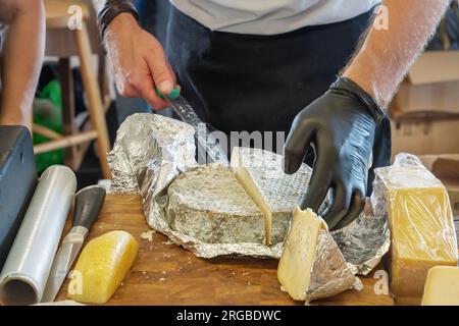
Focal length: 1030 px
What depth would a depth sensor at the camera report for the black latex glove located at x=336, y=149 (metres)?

Around 1.19m.

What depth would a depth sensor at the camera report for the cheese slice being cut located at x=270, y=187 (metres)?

Around 1.30m.

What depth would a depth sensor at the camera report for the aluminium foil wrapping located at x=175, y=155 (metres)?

Around 1.38m.

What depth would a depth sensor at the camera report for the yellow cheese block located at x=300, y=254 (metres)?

Around 1.16m.

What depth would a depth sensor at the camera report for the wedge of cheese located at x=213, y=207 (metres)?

Around 1.26m.

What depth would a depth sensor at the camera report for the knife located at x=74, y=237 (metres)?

Around 1.26m.

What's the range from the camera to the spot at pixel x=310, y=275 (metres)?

Around 1.14m.

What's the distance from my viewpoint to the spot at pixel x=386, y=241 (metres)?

Around 1.20m.

